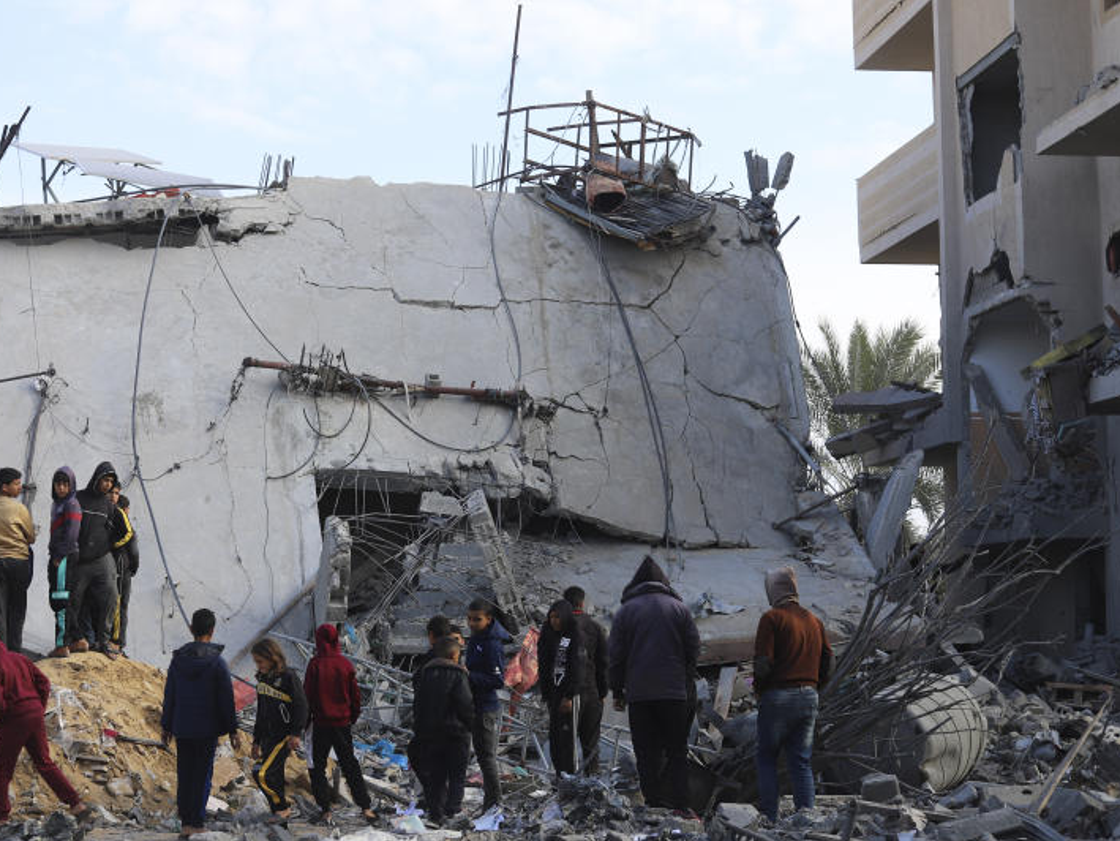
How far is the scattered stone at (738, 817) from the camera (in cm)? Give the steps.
Opposite edges: (715, 814), (761, 817)
Real span ≈ 22.4 cm
Span in pixels = √((761 − 715)² + (817 − 814)²) = 46 px
Focal length ≈ 1520 px
Depth = focal length × real span / span in pixels = 1520 × 22.4 / 46 = 740.2 cm
